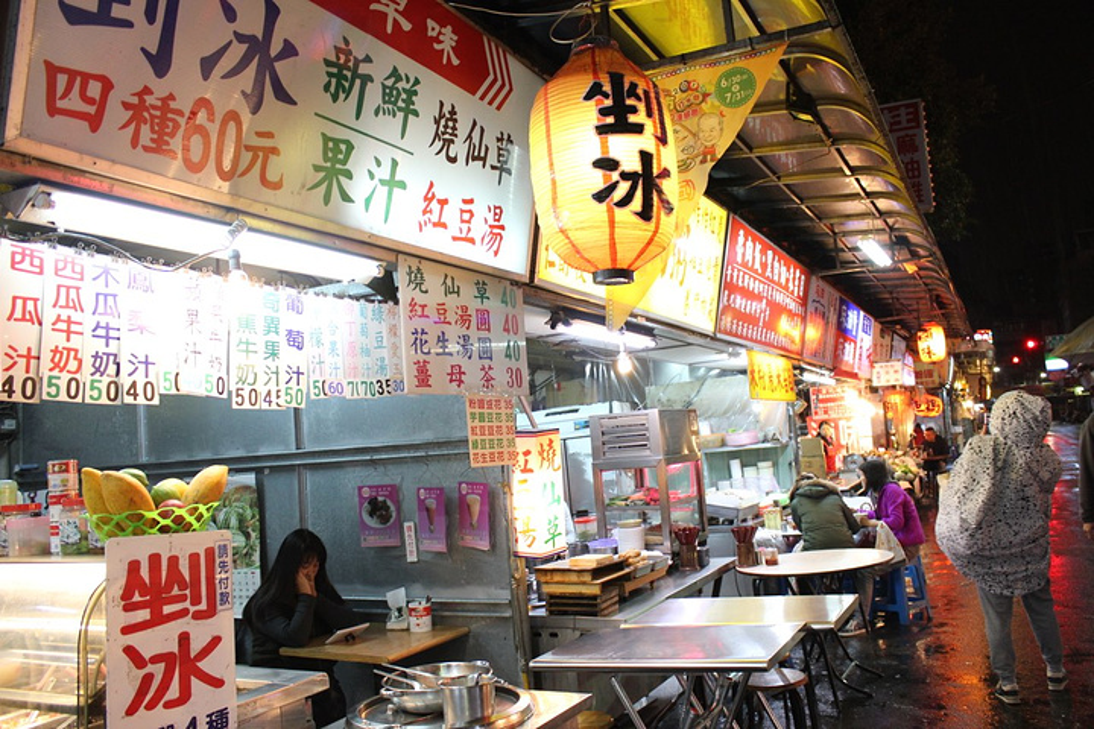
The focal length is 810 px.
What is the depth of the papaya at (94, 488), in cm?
306.2
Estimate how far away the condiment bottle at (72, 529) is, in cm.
395.7
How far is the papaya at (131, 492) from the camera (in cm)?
301.8
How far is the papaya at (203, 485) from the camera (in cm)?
322.9
